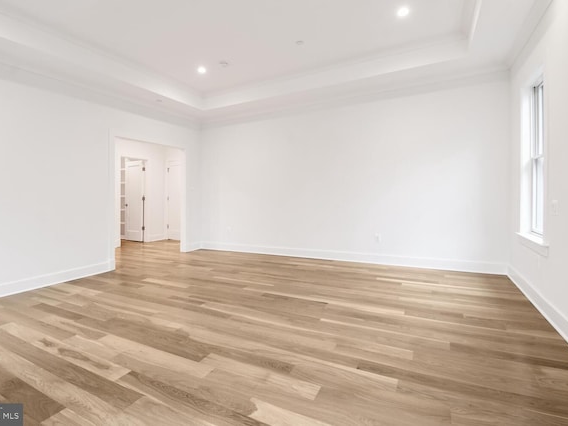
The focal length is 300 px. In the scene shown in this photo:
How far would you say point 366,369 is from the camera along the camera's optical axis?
6.23ft

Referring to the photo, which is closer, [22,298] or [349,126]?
[22,298]

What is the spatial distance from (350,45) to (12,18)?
12.7 ft

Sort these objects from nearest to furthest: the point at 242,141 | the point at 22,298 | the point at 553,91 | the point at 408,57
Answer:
1. the point at 553,91
2. the point at 22,298
3. the point at 408,57
4. the point at 242,141

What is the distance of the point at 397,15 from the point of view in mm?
3390

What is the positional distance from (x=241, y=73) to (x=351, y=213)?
296 cm

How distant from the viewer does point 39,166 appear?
12.1 ft

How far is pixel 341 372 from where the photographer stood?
186cm

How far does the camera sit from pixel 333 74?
15.2ft

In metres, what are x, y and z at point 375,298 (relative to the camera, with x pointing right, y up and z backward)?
(0.99, -0.93, -3.28)

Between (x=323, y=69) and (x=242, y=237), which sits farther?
(x=242, y=237)

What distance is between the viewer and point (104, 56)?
398cm

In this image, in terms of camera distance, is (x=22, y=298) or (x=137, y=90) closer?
(x=22, y=298)

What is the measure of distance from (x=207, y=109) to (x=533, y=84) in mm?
4843

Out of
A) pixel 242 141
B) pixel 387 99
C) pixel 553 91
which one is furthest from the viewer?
pixel 242 141

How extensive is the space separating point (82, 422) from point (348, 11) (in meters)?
4.07

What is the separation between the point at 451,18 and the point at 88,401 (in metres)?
4.79

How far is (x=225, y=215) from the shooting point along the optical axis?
6428 millimetres

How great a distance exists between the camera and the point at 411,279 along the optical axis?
4048 millimetres

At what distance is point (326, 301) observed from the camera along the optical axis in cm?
320

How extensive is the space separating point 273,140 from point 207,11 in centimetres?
285

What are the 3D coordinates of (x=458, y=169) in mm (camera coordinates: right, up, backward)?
(2577, 645, -4515)

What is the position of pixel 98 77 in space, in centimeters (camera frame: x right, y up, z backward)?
(-258, 188, -406)
